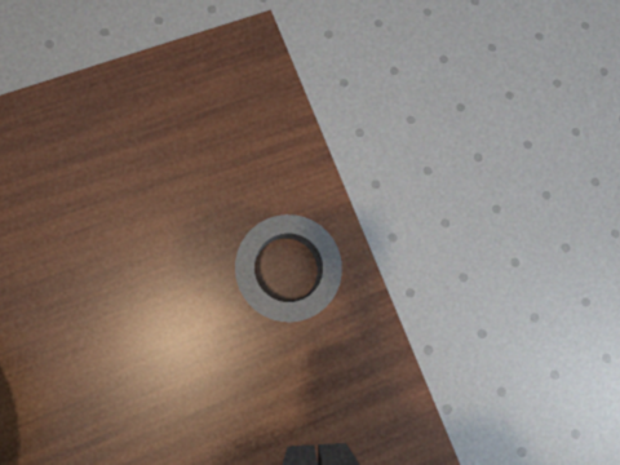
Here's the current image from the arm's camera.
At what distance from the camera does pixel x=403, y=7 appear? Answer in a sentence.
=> The camera is 24.9 centimetres from pixel x=403, y=7.
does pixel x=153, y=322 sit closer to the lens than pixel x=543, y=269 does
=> Yes
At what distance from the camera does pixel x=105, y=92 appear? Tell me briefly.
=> Looks like 21.8 centimetres.
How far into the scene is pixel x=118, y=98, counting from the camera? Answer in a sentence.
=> The camera is 21.8 centimetres from pixel x=118, y=98.
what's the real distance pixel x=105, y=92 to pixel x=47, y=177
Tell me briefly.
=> Estimated: 5.3 centimetres.
